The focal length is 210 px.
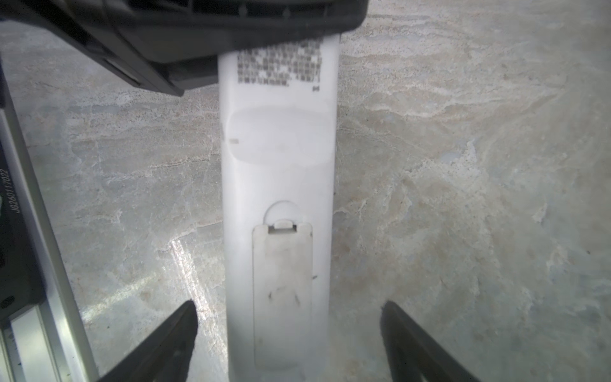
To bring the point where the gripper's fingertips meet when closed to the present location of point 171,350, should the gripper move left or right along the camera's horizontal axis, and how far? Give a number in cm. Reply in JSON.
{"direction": "left", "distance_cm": 3.9}

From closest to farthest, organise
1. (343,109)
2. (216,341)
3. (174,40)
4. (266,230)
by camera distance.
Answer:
1. (174,40)
2. (266,230)
3. (216,341)
4. (343,109)

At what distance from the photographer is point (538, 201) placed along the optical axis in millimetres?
196

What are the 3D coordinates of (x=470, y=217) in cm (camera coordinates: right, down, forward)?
(16.4, 2.3, 19.2)

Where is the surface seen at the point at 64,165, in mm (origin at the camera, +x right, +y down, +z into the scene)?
(-216, -24, 205)

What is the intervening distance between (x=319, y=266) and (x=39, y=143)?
295 millimetres

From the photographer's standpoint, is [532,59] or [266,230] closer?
[266,230]

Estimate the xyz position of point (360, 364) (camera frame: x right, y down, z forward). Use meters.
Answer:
(0.055, 0.125, 0.165)

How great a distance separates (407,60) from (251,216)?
9.95 inches

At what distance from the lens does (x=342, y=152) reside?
0.208 meters

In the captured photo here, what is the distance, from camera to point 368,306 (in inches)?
6.87

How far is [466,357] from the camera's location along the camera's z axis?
166mm

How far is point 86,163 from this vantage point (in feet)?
0.675

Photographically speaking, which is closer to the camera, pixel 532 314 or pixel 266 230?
pixel 266 230

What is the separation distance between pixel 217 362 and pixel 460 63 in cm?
35.7

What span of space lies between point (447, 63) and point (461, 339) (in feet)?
0.824

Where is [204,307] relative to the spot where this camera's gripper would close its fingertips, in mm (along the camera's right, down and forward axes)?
(-67, 39, 80)

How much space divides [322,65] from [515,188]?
0.233 metres

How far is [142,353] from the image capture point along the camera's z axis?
0.067 meters

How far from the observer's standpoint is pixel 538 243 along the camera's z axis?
0.187 m

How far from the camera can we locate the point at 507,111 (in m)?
0.218

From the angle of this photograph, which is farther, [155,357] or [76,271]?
[76,271]

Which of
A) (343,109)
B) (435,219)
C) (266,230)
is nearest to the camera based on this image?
(266,230)

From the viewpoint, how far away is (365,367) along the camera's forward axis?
6.46 inches

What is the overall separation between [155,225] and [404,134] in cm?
24.8

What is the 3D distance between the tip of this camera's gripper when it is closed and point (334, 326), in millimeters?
99

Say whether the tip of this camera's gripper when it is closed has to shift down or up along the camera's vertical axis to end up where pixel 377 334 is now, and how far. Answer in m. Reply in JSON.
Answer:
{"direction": "down", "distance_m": 0.056}
